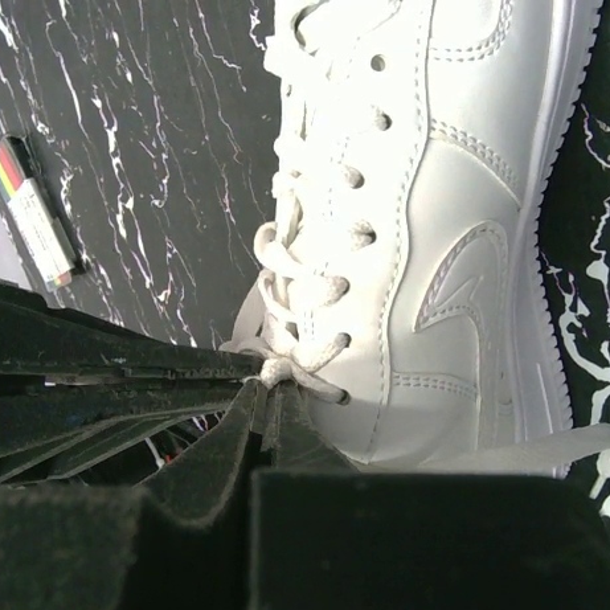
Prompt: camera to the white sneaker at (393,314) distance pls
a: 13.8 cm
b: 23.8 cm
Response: a

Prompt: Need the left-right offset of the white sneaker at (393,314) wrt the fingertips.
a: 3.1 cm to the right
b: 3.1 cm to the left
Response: a

